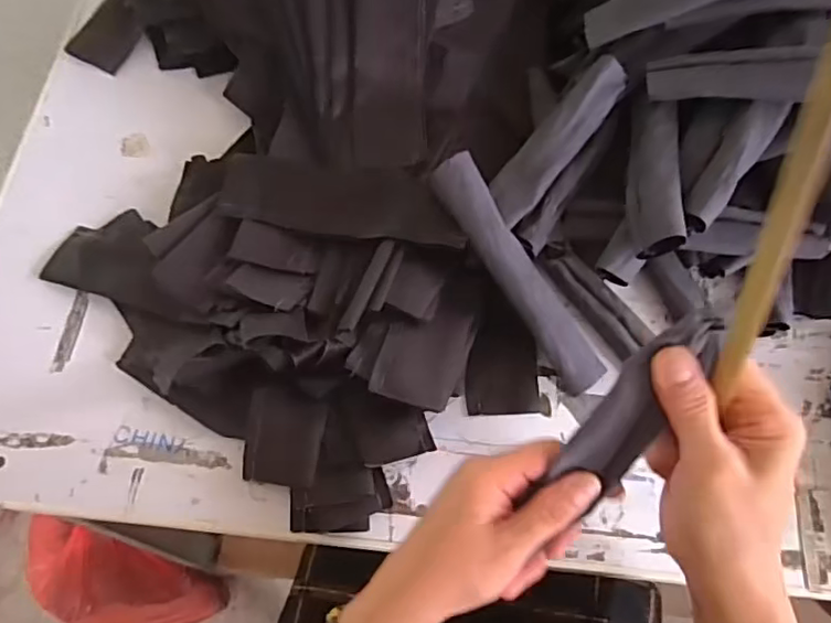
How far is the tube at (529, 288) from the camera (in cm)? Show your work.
Opposite edges: (445, 160), (597, 393)
Real size ≈ 19.8 cm
Apparent size = √((597 − 445)² + (393 − 160)²) = 278 px
Focal length ≈ 650 px
Distance from the camera = focal length × real size / apparent size = 650 × 19.8 / 278 = 46.3 cm
